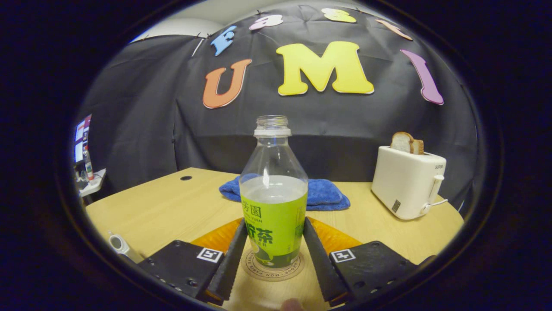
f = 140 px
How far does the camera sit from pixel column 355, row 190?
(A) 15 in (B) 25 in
A
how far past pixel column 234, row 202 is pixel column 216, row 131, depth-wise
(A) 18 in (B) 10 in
B
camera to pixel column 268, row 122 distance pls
4 in
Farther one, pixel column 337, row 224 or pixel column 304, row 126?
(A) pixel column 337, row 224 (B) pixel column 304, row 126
B
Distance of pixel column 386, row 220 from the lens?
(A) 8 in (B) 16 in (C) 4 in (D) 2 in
A
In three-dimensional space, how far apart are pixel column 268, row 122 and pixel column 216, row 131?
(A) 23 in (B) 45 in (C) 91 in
A
